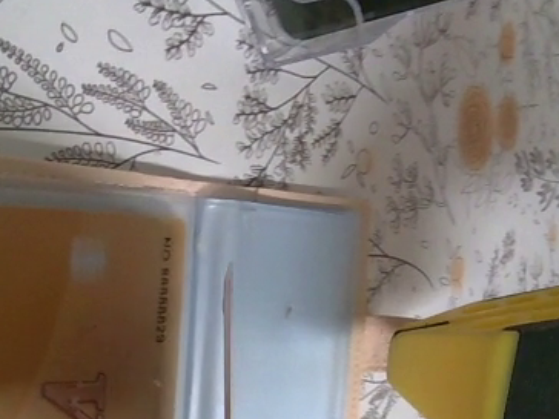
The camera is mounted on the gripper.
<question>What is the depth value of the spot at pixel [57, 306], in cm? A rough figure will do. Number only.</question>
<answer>11</answer>
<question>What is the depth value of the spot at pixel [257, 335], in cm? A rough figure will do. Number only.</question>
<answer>16</answer>
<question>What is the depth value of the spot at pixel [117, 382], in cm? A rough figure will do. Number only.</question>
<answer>13</answer>
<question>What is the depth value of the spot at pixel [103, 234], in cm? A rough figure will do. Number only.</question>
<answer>12</answer>
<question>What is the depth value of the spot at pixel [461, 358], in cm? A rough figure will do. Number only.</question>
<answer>15</answer>
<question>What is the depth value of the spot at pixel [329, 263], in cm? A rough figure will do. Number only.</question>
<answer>19</answer>
